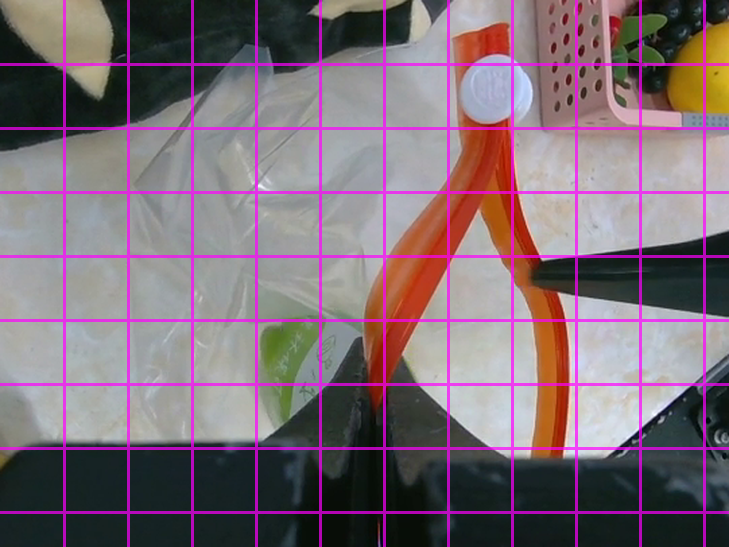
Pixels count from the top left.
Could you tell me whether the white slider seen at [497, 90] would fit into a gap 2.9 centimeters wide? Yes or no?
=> yes
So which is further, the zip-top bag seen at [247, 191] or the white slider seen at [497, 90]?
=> the zip-top bag
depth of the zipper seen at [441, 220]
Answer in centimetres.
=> approximately 11.8 centimeters
